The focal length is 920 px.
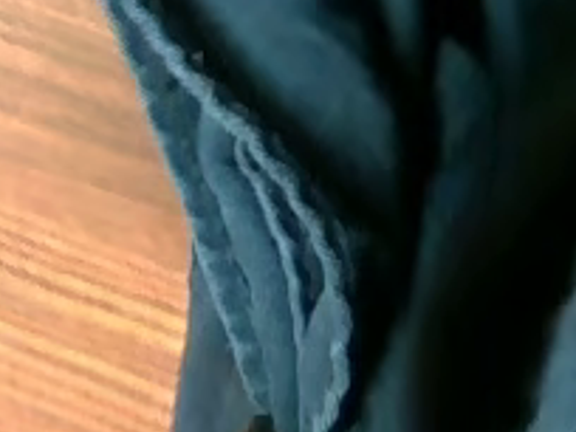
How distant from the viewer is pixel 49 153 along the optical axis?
26.7cm

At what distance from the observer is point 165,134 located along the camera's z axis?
245 millimetres

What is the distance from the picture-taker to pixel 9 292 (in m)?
0.290

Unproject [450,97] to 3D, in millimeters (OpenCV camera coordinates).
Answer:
(43, -32, 240)

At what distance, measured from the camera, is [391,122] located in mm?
237

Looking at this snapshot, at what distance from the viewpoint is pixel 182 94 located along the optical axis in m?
0.239

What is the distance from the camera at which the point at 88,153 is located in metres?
0.267

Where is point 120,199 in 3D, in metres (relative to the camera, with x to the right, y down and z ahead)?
(-0.050, -0.005, 0.274)

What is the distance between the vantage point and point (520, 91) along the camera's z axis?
244 mm

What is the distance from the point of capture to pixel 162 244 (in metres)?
0.282

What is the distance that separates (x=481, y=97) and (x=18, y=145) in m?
0.132

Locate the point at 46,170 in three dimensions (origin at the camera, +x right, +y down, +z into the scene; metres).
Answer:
(-0.070, -0.014, 0.270)

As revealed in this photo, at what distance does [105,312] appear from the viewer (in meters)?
0.295

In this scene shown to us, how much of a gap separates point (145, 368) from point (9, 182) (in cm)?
7.7
